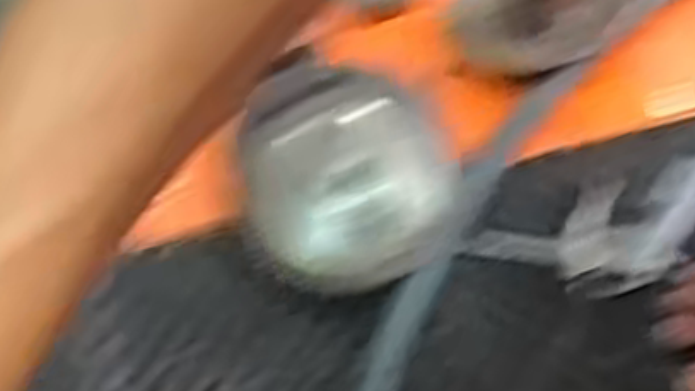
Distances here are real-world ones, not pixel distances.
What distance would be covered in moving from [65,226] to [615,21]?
52.9cm

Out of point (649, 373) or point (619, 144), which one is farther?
point (619, 144)

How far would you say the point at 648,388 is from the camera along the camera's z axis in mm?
669

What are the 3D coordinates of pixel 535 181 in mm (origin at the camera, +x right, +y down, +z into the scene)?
(109, -8, 753)

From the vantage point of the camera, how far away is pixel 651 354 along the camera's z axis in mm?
678

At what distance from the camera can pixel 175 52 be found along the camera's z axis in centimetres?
31.6

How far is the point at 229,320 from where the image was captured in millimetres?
737

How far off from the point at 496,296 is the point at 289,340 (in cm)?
11.8

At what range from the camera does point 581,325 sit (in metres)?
0.695

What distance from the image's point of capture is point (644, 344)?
68.1 centimetres

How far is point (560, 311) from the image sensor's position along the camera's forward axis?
27.67 inches

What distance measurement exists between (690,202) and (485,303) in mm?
127

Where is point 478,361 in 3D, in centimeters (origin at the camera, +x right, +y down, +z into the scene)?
(7.1, 8.9, 69.8)

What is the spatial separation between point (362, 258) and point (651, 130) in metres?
0.192

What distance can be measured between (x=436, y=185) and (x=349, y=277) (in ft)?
0.235

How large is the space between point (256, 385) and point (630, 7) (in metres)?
0.318

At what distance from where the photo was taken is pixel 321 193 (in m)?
0.724

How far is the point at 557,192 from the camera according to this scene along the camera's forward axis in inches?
29.49

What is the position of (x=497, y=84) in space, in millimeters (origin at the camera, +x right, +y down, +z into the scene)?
(90, -66, 785)
